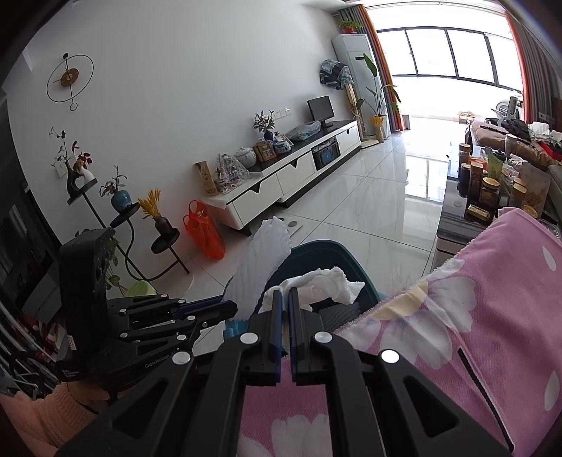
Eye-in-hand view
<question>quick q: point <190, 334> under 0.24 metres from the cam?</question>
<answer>yes</answer>
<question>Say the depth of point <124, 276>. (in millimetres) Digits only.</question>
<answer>1269</answer>
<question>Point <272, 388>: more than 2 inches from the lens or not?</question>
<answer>yes</answer>
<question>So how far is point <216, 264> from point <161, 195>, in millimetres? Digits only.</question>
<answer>659</answer>
